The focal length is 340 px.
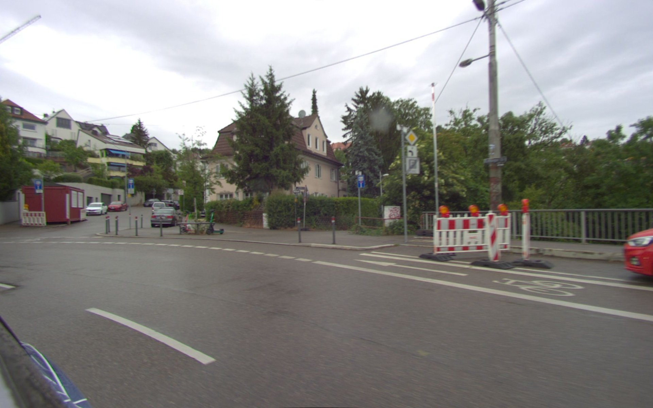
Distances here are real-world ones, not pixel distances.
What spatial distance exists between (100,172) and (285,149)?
52.9m

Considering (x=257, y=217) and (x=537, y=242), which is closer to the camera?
(x=537, y=242)

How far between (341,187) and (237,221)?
68.8 ft

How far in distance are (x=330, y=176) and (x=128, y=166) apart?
4868 cm

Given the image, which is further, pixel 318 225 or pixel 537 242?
pixel 318 225

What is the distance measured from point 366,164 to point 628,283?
32707 mm

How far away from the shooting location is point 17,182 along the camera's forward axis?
28.0 metres

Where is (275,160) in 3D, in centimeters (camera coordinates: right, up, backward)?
(-357, 318, -2625)

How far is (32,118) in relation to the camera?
71.1 metres

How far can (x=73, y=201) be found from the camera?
29.4m

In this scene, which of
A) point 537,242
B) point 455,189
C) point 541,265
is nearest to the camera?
point 541,265

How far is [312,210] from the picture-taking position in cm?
2361

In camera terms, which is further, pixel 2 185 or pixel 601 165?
pixel 601 165

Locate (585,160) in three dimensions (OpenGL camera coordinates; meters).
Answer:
(22.56, 3.48, -29.02)

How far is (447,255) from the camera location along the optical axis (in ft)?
28.7

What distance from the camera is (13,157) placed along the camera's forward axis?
27.7 meters

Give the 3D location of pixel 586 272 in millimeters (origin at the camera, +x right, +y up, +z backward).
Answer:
(5156, -1323, -6612)

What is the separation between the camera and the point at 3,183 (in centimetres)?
2536

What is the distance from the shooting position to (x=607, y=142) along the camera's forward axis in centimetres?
2586

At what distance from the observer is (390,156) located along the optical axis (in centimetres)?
4561

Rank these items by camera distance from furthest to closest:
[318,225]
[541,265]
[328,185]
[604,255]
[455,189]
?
1. [328,185]
2. [318,225]
3. [455,189]
4. [604,255]
5. [541,265]

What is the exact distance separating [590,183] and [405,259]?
88.6 ft

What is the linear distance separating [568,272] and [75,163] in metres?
77.6
